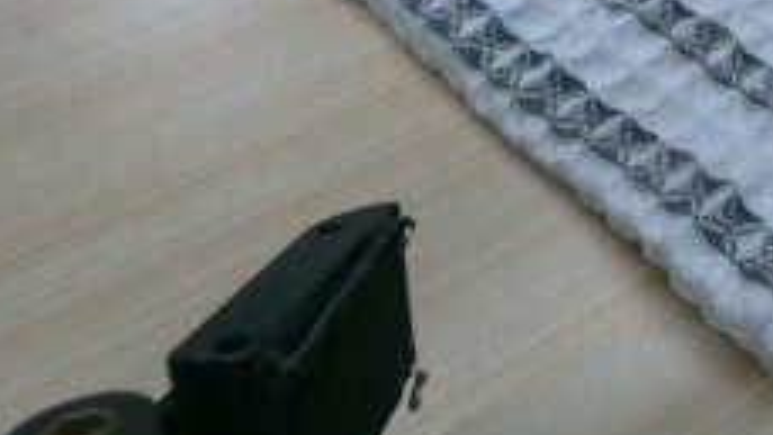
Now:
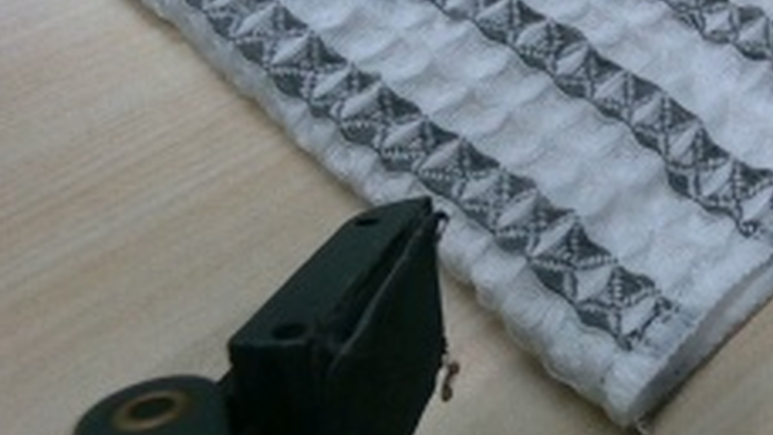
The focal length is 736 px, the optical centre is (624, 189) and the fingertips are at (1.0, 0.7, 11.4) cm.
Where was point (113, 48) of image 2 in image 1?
[309, 20]
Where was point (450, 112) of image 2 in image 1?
[612, 91]
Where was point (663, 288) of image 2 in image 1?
out of view
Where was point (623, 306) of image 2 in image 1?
out of view
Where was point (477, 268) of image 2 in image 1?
[645, 225]
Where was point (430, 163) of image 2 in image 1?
[597, 133]
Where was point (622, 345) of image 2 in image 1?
out of view
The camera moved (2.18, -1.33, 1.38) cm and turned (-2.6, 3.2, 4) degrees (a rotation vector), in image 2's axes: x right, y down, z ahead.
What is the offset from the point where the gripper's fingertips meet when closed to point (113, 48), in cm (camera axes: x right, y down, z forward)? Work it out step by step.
In image 1: (309, 20)
Lens distortion: small
Corrected for the turn = (309, 20) rotated by (2.6, -3.2, -4) degrees = (243, 4)
Parallax in x = 243 − 113 = 130 px
Pixels from centre = 243 − 624 = -381 px
Depth = (focal length × move right − pixels from centre × move ahead) / parallax = (736 × 2.18 − (-381) × 1.38) / 130 = (1604.48 − (-525.78)) / 130 = 2130.26 / 130 = 16.4 cm
Right of the camera = (x − centre x) × depth / focal length = (113 − 624) × 16.4 / 736 = -11.4 cm
Down from the camera = (y − centre y) × depth / focal length = (48 − 189) × 16.4 / 736 = -3.1 cm
From the fingertips = (right, down, depth) − fingertips = (-11.4, -3.1, 16.4) − (1.0, 0.7, 11.4) = (-12.4, -3.8, 5.0) cm
Is that point where the fingertips would close? no
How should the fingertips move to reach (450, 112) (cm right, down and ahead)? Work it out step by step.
In image 1: (612, 91)
Lens distortion: small
Corrected for the turn = (612, 91) rotated by (2.6, -3.2, -4) degrees = (563, 59)
Parallax in x = 563 − 450 = 113 px
Pixels from centre = 563 − 624 = -61 px
Depth = (focal length × move right − pixels from centre × move ahead) / parallax = (736 × 2.18 − (-61) × 1.38) / 113 = (1604.48 − (-84.18)) / 113 = 1688.66 / 113 = 14.9 cm
Right of the camera = (x − centre x) × depth / focal length = (450 − 624) × 14.9 / 736 = -3.5 cm
Down from the camera = (y − centre y) × depth / focal length = (112 − 189) × 14.9 / 736 = -1.6 cm
From the fingertips = (right, down, depth) − fingertips = (-3.5, -1.6, 14.9) − (1.0, 0.7, 11.4) = (-4.5, -2.3, 3.5) cm
Is that point where the fingertips would close? no
